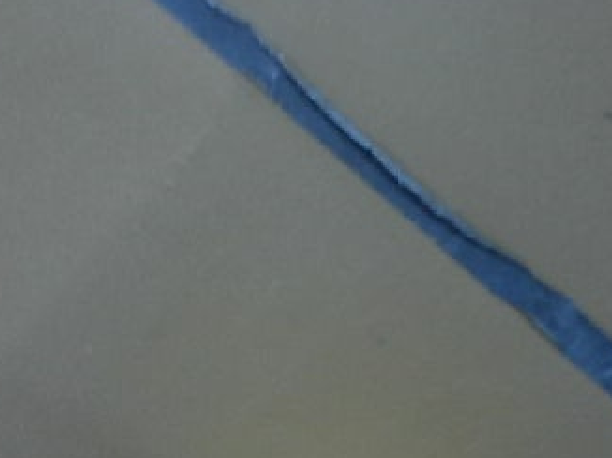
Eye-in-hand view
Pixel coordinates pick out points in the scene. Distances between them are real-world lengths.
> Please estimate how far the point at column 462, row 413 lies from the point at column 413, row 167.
It's about 5.3 cm.
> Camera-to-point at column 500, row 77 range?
About 18.5 cm.
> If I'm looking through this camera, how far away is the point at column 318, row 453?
Close to 18.5 cm.
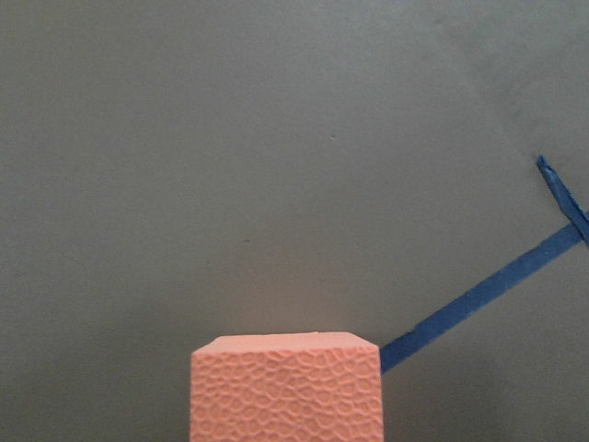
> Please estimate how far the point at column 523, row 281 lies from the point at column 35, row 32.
It's about 28.3 cm.
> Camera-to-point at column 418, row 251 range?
About 20.7 cm.
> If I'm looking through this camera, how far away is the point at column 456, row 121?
Close to 22.0 cm.
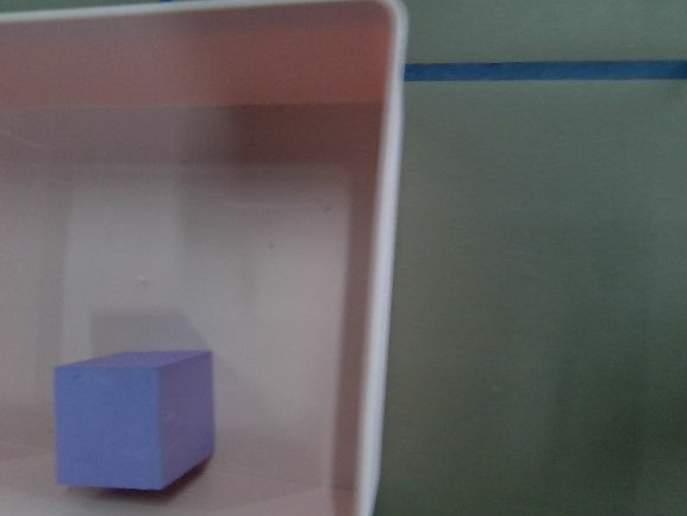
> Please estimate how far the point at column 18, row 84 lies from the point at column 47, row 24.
It's about 9.7 cm.
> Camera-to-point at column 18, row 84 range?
About 32.8 cm.
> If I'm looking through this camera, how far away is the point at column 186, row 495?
Close to 30.2 cm.
